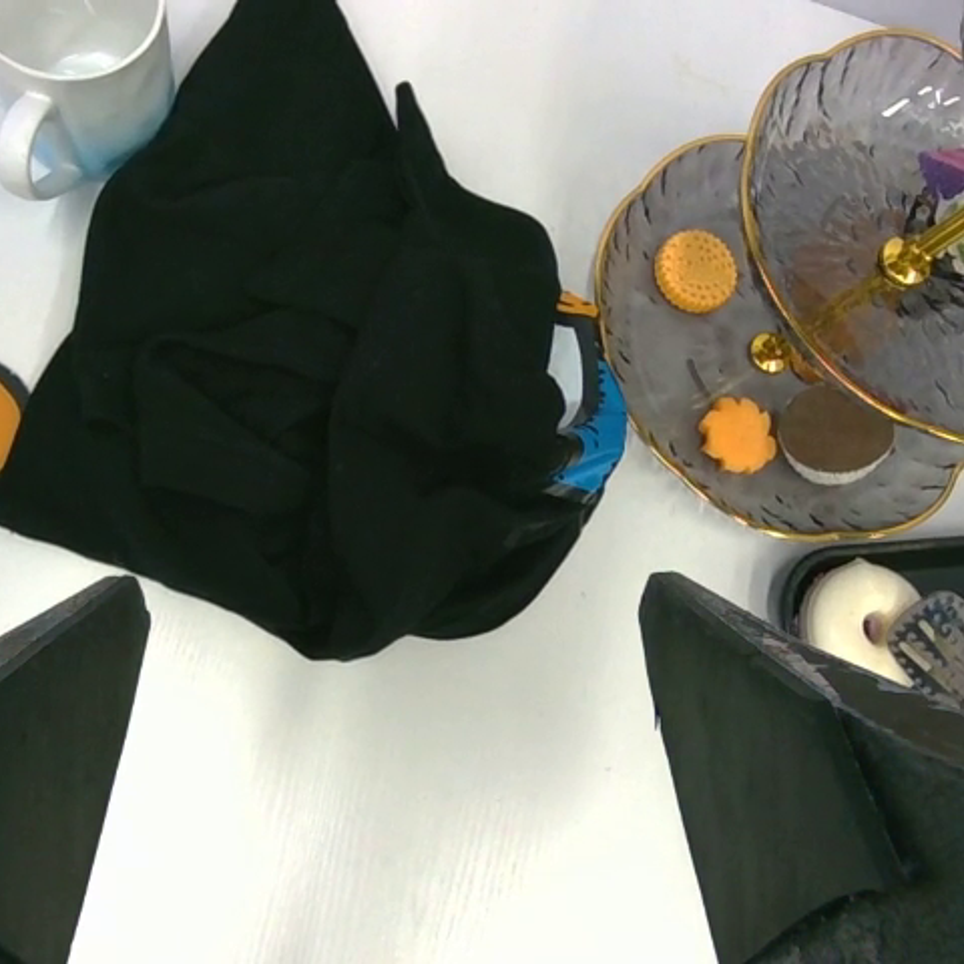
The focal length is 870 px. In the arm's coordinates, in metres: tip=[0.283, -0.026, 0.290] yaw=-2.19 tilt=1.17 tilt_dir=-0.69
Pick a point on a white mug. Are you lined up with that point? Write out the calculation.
White mug: pixel (79, 51)
Spot straight below the gripper: (307, 684)
Error right in the image ≈ -0.124 m
Error up in the image ≈ 0.308 m
Image right, in the arm's axes = (cos(yaw), sin(yaw)) = (cos(-2.19), sin(-2.19)) = (-0.580, -0.814)
Image up, in the arm's axes = (-sin(yaw), cos(yaw)) = (0.814, -0.580)
Move = error right * image right + error up * image up = -0.124 * (-0.580, -0.814) + 0.308 * (0.814, -0.580) = (0.323, -0.078) m
Target = tip + move = (0.283, -0.026) + (0.323, -0.078) = (0.606, -0.104) m
Length of the move = sqrt(0.323^2 + (-0.078)^2) = 0.332 m
Lined up (within 0.02 m)? 0.332 >= 0.02, so no
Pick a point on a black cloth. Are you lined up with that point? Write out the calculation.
Black cloth: pixel (292, 450)
Spot straight below the gripper: (307, 684)
Error right in the image ≈ -0.012 m
Error up in the image ≈ 0.101 m
Image right, in the arm's axes = (cos(yaw), sin(yaw)) = (cos(-2.19), sin(-2.19)) = (-0.580, -0.814)
Image up, in the arm's axes = (-sin(yaw), cos(yaw)) = (0.814, -0.580)
Move = error right * image right + error up * image up = -0.012 * (-0.580, -0.814) + 0.101 * (0.814, -0.580) = (0.089, -0.049) m
Target = tip + move = (0.283, -0.026) + (0.089, -0.049) = (0.372, -0.075) m
Length of the move = sqrt(0.089^2 + (-0.049)^2) = 0.102 m
Lined up (within 0.02 m)? 0.102 >= 0.02, so no
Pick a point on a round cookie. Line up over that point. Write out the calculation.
Round cookie: pixel (693, 260)
Spot straight below the gripper: (307, 684)
Error right in the image ≈ 0.212 m
Error up in the image ≈ 0.233 m
Image right, in the arm's axes = (cos(yaw), sin(yaw)) = (cos(-2.19), sin(-2.19)) = (-0.580, -0.814)
Image up, in the arm's axes = (-sin(yaw), cos(yaw)) = (0.814, -0.580)
Move = error right * image right + error up * image up = 0.212 * (-0.580, -0.814) + 0.233 * (0.814, -0.580) = (0.067, -0.308) m
Target = tip + move = (0.283, -0.026) + (0.067, -0.308) = (0.350, -0.334) m
Length of the move = sqrt(0.067^2 + (-0.308)^2) = 0.315 m
Lined up already (within 0.02 m)? 0.315 >= 0.02, so no
